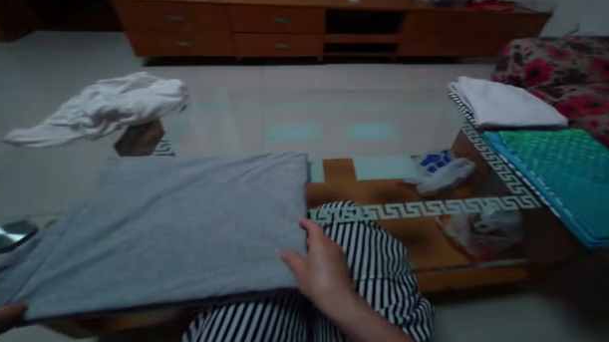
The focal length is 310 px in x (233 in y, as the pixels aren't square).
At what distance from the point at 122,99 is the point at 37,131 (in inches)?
5.99

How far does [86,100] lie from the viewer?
69.2 centimetres

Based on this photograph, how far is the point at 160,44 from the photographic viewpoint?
71.56 inches

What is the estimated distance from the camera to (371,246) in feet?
1.655

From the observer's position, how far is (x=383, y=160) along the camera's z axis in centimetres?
62.0

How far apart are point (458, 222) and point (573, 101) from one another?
68.7 cm

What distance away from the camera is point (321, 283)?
1.234ft

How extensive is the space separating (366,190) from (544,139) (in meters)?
0.497

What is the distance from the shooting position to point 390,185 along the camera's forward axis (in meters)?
0.956

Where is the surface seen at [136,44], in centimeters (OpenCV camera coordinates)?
(-94.3, -95.8, 180.9)

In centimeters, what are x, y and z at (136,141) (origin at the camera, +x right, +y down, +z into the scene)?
(-39.0, -10.2, 82.2)

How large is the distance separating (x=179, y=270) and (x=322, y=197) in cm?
51.9

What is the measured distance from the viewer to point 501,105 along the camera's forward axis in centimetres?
67.4

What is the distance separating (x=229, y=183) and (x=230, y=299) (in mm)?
217

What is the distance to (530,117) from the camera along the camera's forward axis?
0.644 meters

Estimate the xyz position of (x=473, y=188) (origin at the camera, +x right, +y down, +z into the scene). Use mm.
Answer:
(555, 82, 975)

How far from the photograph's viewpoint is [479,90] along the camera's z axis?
2.401 ft
